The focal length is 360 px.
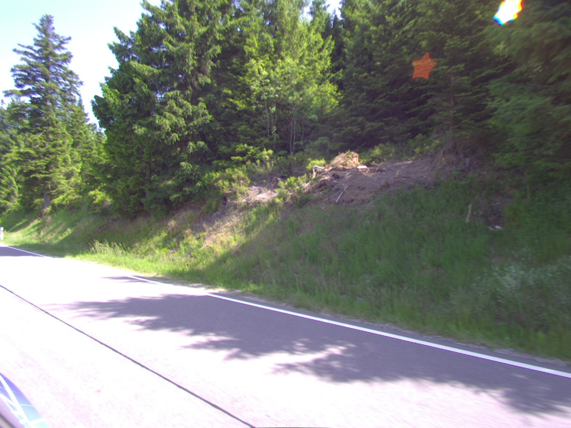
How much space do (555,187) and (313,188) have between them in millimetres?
6303

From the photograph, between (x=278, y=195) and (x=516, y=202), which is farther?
(x=278, y=195)

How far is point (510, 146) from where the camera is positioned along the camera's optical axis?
349 inches

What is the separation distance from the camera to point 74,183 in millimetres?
42901

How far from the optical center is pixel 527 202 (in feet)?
24.0

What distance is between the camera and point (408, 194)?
912cm

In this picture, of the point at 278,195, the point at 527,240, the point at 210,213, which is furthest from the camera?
the point at 210,213

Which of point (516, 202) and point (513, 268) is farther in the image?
point (516, 202)

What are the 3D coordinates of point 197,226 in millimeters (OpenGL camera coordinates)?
(-3585, -496, -14584)

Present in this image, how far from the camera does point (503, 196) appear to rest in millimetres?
8087

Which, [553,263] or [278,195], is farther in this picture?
[278,195]

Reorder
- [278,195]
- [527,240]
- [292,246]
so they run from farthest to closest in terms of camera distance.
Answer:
[278,195] > [292,246] > [527,240]

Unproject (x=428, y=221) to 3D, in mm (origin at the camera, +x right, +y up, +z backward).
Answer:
(3360, -178, -8315)

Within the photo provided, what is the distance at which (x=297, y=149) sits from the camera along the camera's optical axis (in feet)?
55.9

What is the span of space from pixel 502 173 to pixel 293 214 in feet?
18.7

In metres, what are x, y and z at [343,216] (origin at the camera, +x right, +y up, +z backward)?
(1.65, -0.08, -10.17)

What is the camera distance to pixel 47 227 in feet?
101

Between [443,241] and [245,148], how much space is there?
33.9ft

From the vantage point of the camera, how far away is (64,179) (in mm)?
38305

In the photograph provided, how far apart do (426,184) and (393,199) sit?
923 mm

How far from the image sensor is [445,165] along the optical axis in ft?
31.7

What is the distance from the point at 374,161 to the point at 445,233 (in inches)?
225

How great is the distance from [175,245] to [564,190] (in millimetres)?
12359
